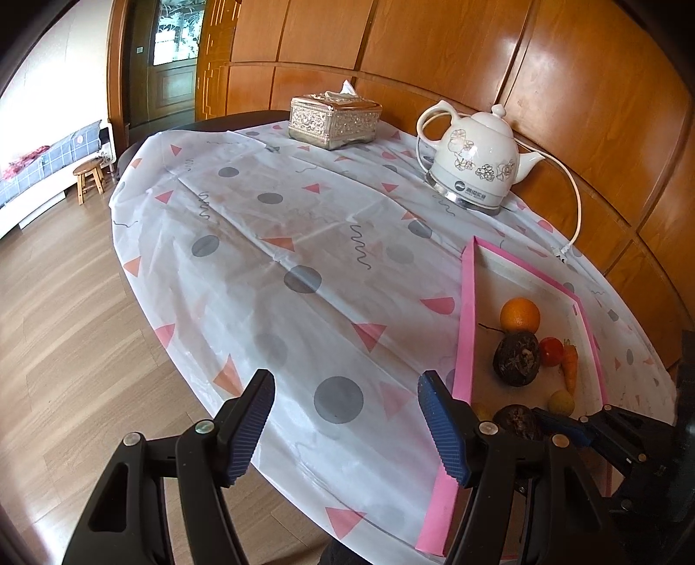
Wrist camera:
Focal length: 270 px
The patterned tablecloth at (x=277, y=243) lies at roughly 23.2 centimetres from the camera.
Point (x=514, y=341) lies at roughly 17.5 centimetres from the camera.
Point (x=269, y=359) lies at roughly 16.6 centimetres from the camera.
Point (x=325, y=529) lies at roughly 12.3 centimetres from the camera.
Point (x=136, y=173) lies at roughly 25.5 centimetres from the camera.
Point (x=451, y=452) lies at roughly 7.2 centimetres from the camera.
